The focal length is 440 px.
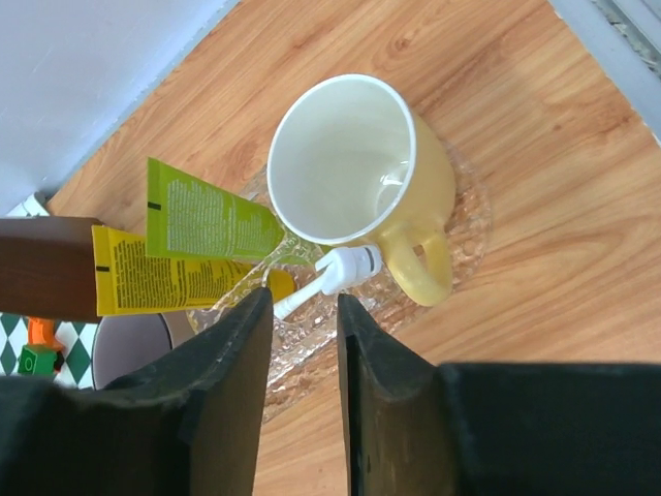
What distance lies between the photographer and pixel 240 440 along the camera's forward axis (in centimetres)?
9.0

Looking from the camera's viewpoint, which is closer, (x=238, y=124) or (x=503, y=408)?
(x=503, y=408)

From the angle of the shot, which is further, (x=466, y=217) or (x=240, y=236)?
(x=466, y=217)

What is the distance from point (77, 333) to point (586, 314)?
48.4 centimetres

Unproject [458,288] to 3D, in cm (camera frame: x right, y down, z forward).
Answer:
(7.9, 2.5, 27.7)

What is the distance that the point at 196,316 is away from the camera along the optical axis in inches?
10.74

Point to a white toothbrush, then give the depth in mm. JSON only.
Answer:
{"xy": [334, 271], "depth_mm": 193}

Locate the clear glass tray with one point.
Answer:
(471, 234)

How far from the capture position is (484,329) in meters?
0.27

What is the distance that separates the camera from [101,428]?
40 mm

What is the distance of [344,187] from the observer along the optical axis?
27.4cm

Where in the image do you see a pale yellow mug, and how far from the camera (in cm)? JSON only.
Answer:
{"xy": [357, 175], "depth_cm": 28.2}

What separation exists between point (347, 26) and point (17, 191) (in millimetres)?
471

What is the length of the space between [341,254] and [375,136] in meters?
0.10

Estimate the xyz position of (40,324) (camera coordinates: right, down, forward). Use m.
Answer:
(-0.332, 0.088, 0.497)

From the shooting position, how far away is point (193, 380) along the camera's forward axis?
0.07 meters

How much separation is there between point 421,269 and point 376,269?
20 mm

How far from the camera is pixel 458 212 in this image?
281mm

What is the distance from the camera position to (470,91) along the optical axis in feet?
0.94

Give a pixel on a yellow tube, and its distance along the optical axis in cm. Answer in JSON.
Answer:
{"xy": [166, 279], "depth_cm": 23.6}

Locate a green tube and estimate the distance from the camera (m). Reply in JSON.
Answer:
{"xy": [208, 222], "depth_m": 0.219}

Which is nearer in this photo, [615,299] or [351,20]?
[615,299]

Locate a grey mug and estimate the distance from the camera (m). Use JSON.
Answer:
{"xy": [130, 346], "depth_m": 0.322}
